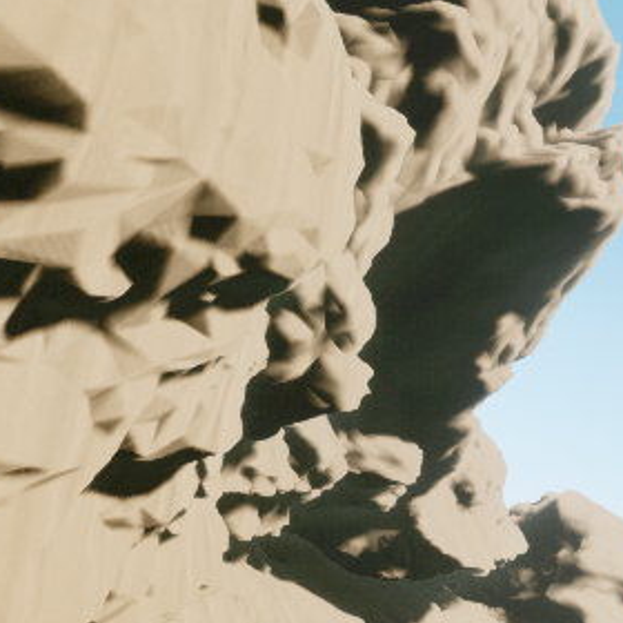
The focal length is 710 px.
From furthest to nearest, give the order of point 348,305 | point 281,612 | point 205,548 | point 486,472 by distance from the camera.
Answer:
point 486,472
point 281,612
point 348,305
point 205,548

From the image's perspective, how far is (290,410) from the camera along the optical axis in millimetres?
23612

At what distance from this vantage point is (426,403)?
43844 millimetres

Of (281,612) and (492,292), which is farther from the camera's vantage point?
(492,292)

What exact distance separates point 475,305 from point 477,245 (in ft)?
14.4

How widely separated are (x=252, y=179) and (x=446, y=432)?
36.7 meters

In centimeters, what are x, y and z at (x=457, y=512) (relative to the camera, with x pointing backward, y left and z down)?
(-5135, -1110, 1512)

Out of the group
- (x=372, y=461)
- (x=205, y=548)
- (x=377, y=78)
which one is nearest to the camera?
(x=205, y=548)

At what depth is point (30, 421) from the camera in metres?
10.4

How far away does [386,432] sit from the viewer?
137 ft

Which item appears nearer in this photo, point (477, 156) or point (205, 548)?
point (205, 548)

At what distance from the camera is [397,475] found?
40.4 meters

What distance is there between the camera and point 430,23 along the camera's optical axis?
2954 centimetres

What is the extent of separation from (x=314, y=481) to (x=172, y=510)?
2155 centimetres

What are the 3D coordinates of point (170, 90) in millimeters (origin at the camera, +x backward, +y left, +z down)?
(-10810, 1936, -3143)

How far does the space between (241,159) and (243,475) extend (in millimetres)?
17755

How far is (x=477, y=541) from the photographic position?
49286 mm

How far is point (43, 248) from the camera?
9.76m

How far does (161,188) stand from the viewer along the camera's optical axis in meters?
10.9

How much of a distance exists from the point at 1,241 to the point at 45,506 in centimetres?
389

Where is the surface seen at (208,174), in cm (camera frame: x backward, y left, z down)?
(-1144, 150, -207)

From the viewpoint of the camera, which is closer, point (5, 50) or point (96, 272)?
point (5, 50)

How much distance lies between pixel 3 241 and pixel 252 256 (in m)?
4.42
